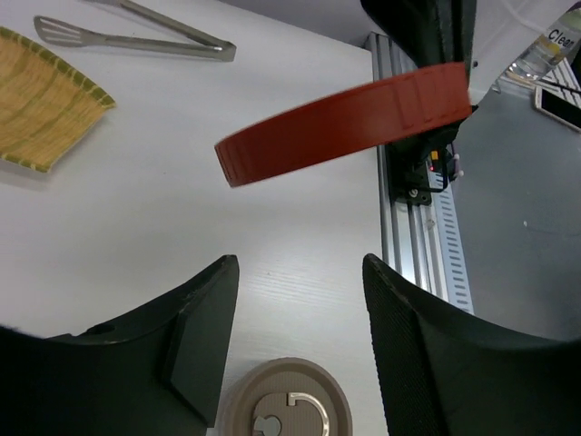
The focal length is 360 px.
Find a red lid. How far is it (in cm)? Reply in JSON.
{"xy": [396, 108], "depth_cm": 11.3}
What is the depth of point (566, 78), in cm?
89.1
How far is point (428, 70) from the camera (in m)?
0.116
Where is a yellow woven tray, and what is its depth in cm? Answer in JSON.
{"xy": [51, 104], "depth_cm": 43.1}
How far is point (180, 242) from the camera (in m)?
0.416
